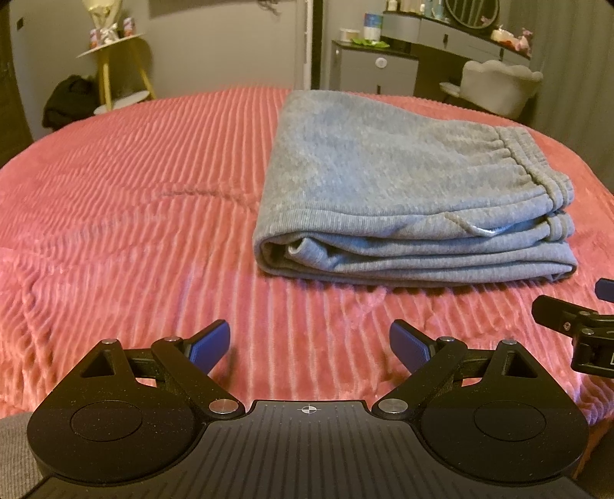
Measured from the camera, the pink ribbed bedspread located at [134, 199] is 295 millimeters away.
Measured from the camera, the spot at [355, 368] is 182 millimeters away.
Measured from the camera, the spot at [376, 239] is 206 millimeters away.
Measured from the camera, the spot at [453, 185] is 237 millimeters away.
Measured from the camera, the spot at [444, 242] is 201 millimeters away.
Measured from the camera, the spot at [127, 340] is 184 millimeters away.
